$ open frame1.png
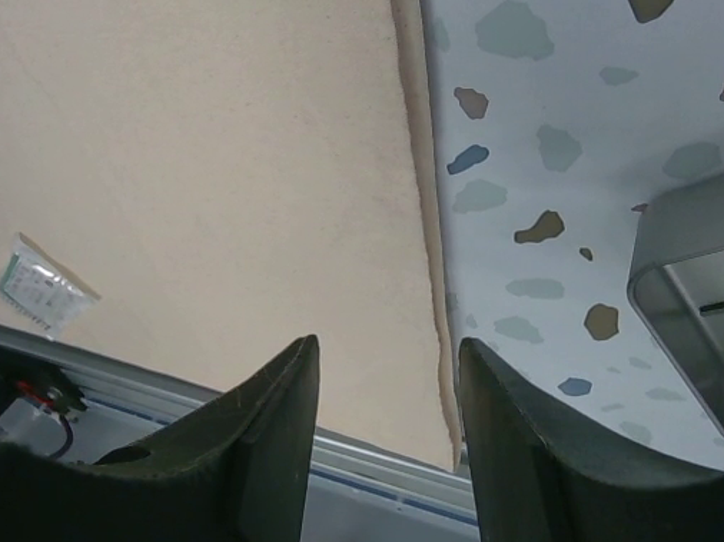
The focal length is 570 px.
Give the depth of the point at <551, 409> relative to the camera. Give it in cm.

About 9.1 centimetres.

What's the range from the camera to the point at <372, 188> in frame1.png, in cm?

About 18.9 centimetres.

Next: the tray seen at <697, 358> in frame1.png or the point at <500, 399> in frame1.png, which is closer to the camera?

The point at <500, 399> in frame1.png.

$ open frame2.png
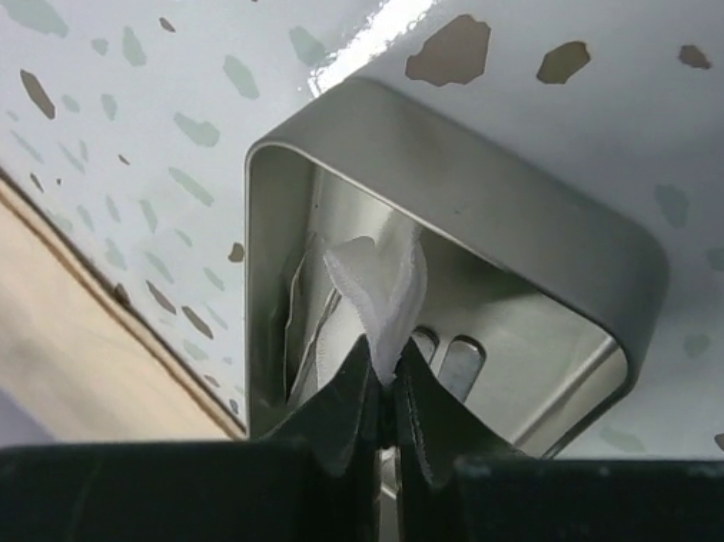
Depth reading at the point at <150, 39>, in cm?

About 15.8 centimetres.

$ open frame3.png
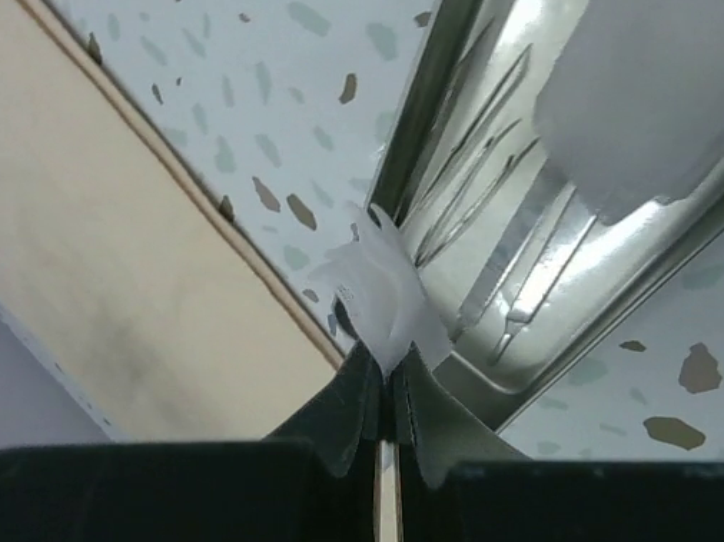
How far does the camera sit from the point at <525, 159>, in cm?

About 17.8 centimetres.

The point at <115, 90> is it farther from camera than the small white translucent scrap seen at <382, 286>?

Yes.

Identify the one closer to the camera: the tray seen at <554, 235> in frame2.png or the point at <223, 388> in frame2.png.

The tray seen at <554, 235> in frame2.png.

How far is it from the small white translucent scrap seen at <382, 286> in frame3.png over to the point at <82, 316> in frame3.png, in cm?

About 53.2 centimetres.

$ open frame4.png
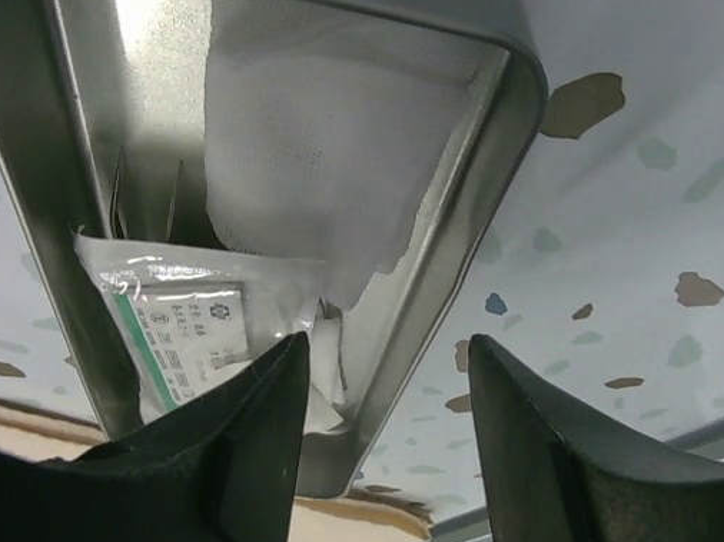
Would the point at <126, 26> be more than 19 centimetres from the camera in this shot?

No.

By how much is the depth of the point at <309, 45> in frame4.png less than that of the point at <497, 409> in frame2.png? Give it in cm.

6.9 centimetres.

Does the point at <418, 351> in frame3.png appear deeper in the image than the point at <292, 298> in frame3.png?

No.

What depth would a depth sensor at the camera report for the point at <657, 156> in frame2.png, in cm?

About 9.8 centimetres.

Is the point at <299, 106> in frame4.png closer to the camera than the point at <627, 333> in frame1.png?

Yes.

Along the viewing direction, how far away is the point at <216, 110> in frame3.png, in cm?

About 26.7 centimetres.

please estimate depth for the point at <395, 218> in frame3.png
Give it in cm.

About 22.9 centimetres.

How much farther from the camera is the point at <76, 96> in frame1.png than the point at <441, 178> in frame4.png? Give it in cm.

8.7 centimetres.

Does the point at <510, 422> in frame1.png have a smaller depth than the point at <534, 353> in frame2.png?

Yes.

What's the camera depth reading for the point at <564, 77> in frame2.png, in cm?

About 9.9 centimetres.

